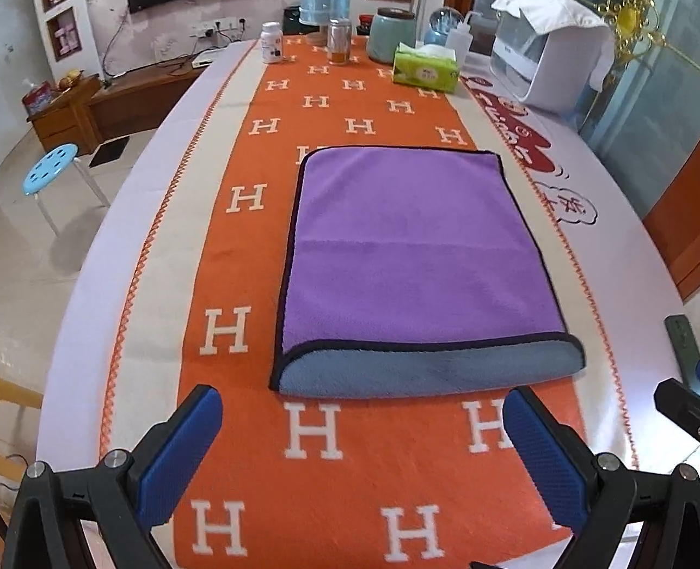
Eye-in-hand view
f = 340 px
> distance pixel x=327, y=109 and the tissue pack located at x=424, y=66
approx. 23.6 cm
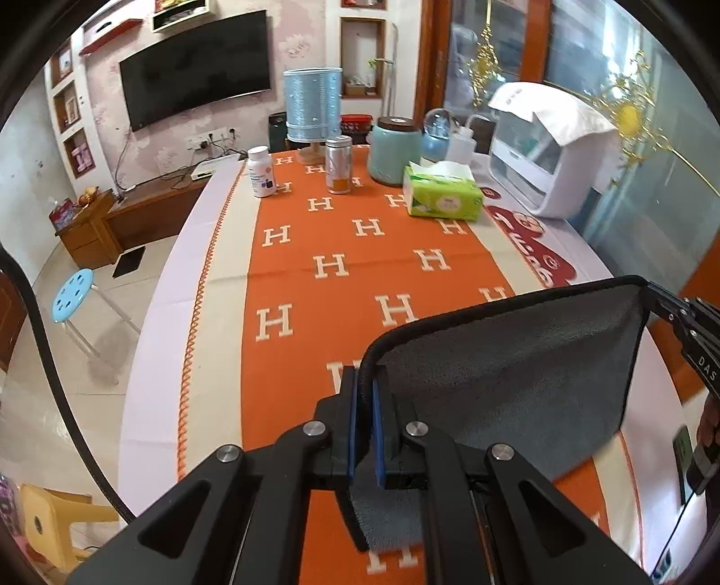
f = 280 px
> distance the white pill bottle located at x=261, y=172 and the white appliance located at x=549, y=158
approx. 58.5 cm
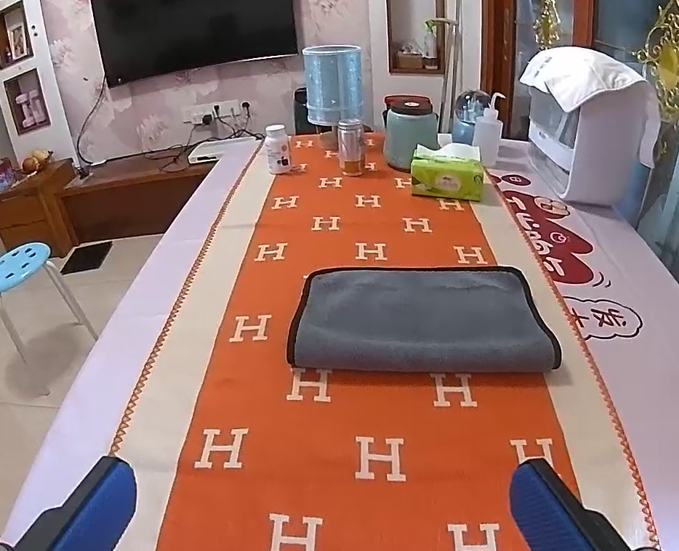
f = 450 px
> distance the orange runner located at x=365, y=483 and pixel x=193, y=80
approx. 241.5 cm
